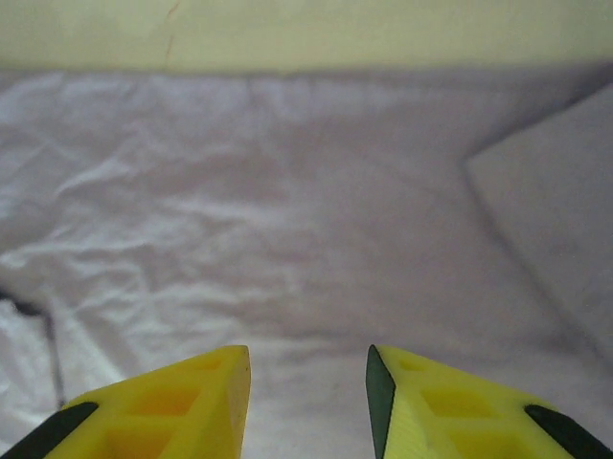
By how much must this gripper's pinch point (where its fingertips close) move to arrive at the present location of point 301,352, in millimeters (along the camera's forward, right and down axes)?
(121, -3, 37)

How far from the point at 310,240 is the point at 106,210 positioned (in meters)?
0.132

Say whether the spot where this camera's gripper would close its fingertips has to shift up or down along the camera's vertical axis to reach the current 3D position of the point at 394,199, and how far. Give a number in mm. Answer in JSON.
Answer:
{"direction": "up", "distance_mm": 47}

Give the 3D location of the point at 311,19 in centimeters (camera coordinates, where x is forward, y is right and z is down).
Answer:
(15.9, 0.3, -9.0)

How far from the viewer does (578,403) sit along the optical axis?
0.172 m

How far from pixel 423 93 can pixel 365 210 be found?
0.186 feet

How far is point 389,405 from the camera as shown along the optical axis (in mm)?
73

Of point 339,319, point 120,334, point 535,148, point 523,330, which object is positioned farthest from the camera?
point 120,334

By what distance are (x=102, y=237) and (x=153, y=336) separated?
0.073 metres

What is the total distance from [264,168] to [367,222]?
0.187ft

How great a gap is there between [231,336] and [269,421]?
63mm

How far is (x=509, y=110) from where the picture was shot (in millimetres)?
146

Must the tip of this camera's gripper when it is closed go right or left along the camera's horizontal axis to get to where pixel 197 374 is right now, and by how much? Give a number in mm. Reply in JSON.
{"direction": "left", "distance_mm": 23}

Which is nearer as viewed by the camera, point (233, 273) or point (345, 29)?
point (345, 29)

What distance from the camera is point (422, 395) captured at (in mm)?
69

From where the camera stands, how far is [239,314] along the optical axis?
221mm

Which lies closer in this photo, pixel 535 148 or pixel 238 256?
pixel 535 148

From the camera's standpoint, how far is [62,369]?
299 millimetres

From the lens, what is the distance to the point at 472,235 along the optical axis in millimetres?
165

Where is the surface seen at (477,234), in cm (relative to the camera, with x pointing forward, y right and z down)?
(16.4, 7.6, 0.2)

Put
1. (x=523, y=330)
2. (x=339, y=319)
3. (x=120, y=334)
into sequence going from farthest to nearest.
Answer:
(x=120, y=334)
(x=339, y=319)
(x=523, y=330)

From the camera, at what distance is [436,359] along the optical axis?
189mm

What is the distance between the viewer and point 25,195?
251mm

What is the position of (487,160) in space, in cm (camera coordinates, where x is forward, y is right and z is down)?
(15.4, 7.5, -2.9)

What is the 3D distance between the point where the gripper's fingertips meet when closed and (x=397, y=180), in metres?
0.101

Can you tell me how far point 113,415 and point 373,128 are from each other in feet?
0.466
